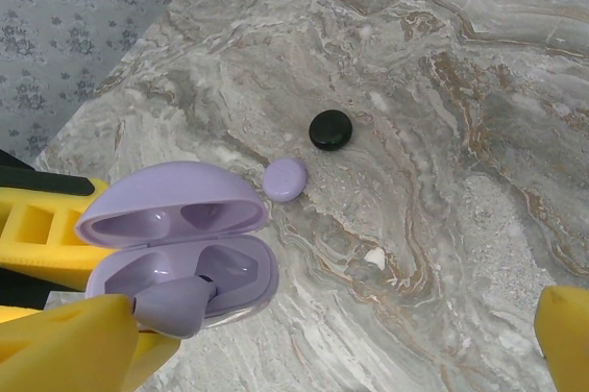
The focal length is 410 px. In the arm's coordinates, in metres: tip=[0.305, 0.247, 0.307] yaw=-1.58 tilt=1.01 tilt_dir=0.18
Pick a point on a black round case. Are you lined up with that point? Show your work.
Black round case: at (331, 128)
Going straight down, the gripper lands at: (436, 371)
Offset right in the image ≈ -0.078 m
Offset up in the image ≈ 0.238 m
Image right, in the arm's axes = (cos(yaw), sin(yaw)) = (cos(-1.58), sin(-1.58)) = (-0.009, -1.000)
Image up, in the arm's axes = (-sin(yaw), cos(yaw)) = (1.000, -0.009)
Move = offset right × image right + offset up × image up = -0.078 × (-0.009, -1.000) + 0.238 × (1.000, -0.009) = (0.239, 0.076) m
Goal = tip + move = (0.305, 0.247) + (0.239, 0.076) = (0.544, 0.323) m
Distance to move = √(0.239² + 0.076²) = 0.251 m
Lined up (within 0.02 m)? 0.251 ≥ 0.02, so no
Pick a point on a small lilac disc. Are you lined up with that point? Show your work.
Small lilac disc: at (286, 178)
Going straight down, the gripper lands at: (436, 371)
Offset right in the image ≈ -0.131 m
Offset up in the image ≈ 0.187 m
Image right, in the arm's axes = (cos(yaw), sin(yaw)) = (cos(-1.58), sin(-1.58)) = (-0.009, -1.000)
Image up, in the arm's axes = (-sin(yaw), cos(yaw)) = (1.000, -0.009)
Move = offset right × image right + offset up × image up = -0.131 × (-0.009, -1.000) + 0.187 × (1.000, -0.009) = (0.188, 0.129) m
Goal = tip + move = (0.305, 0.247) + (0.188, 0.129) = (0.493, 0.376) m
Distance to move = √(0.188² + 0.129²) = 0.228 m
Lined up (within 0.02 m)? 0.228 ≥ 0.02, so no
